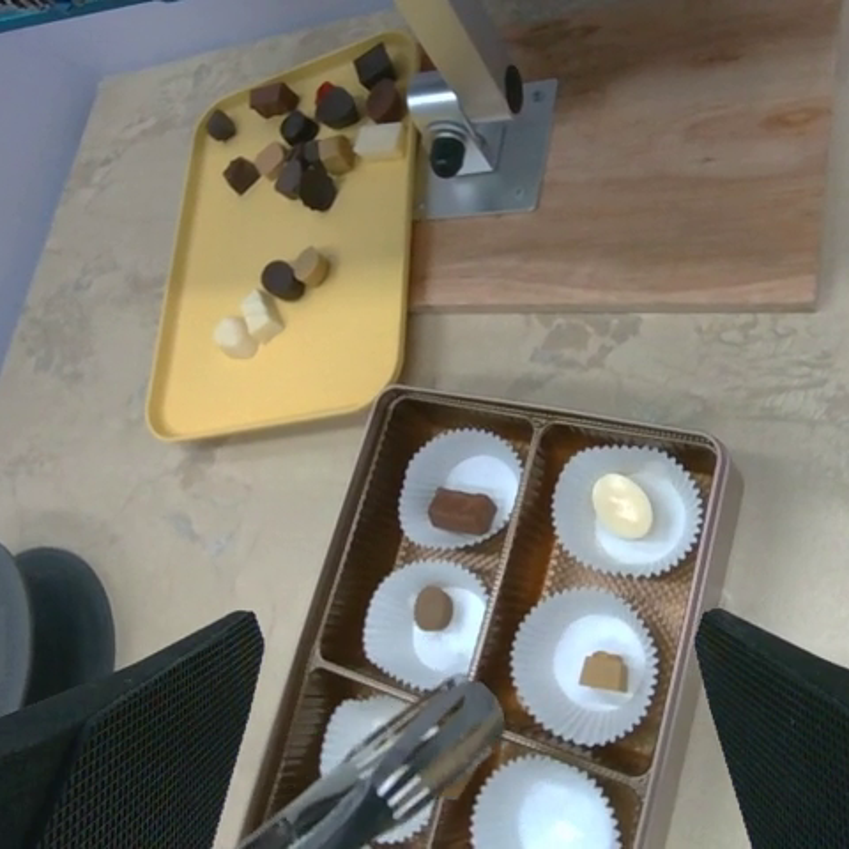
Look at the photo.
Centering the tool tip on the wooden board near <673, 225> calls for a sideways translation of 11.2 cm to the right.
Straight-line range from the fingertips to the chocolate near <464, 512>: 29.1 cm.
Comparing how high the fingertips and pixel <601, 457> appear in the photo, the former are lower.
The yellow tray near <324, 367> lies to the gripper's left.
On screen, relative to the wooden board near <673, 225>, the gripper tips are lower.
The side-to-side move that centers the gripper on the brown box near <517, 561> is 1.8 cm to the right.
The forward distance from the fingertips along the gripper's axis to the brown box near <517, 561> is 16.8 cm.
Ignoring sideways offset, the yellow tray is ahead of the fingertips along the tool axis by 33.4 cm.
